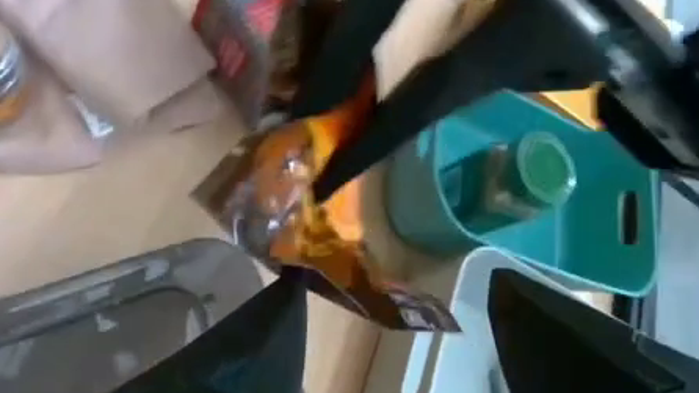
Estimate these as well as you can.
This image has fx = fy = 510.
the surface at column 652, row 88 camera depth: 5.3 inches.
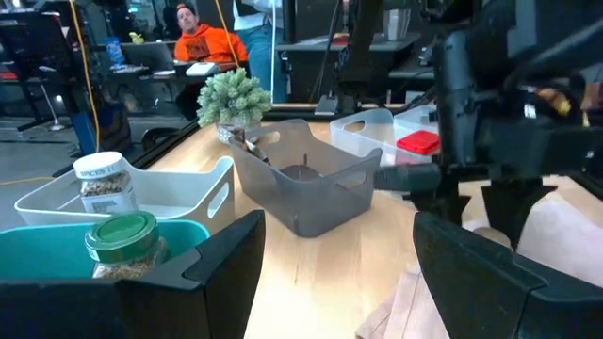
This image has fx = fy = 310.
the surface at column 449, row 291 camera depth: 3.3 inches.
